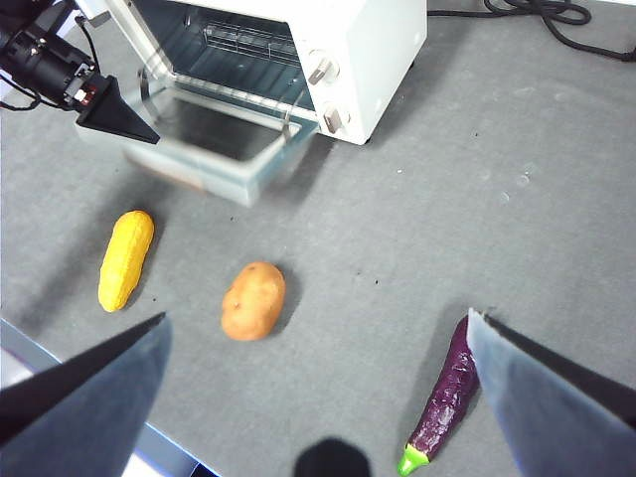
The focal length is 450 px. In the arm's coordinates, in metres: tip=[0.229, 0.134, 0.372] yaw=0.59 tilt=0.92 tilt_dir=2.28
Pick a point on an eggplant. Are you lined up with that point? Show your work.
Eggplant: pixel (458, 382)
Where the gripper would land if it went straight down: (376, 452)
Offset right in the image ~ 0.081 m
Offset up in the image ~ 0.055 m
Image right, in the arm's axes = (cos(yaw), sin(yaw)) = (cos(0.59), sin(0.59)) = (0.831, 0.556)
Image up, in the arm's axes = (-sin(yaw), cos(yaw)) = (-0.556, 0.831)
Move = offset right * image right + offset up * image up = 0.081 * (0.831, 0.556) + 0.055 * (-0.556, 0.831) = (0.037, 0.091) m
Target = tip + move = (0.229, 0.134) + (0.037, 0.091) = (0.266, 0.225) m
Distance to move = sqrt(0.037**2 + 0.091**2) = 0.098 m
Lined up (within 0.02 m)? 0.098 >= 0.02, so no
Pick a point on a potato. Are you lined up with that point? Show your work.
Potato: pixel (254, 297)
Where the gripper would land if it went straight down: (376, 452)
Offset right in the image ~ -0.120 m
Offset up in the image ~ 0.144 m
Image right, in the arm's axes = (cos(yaw), sin(yaw)) = (cos(0.59), sin(0.59)) = (0.831, 0.556)
Image up, in the arm's axes = (-sin(yaw), cos(yaw)) = (-0.556, 0.831)
Move = offset right * image right + offset up * image up = -0.120 * (0.831, 0.556) + 0.144 * (-0.556, 0.831) = (-0.180, 0.053) m
Target = tip + move = (0.229, 0.134) + (-0.180, 0.053) = (0.049, 0.187) m
Distance to move = sqrt((-0.180)**2 + 0.053**2) = 0.188 m
Lined up (within 0.02 m)? 0.188 >= 0.02, so no
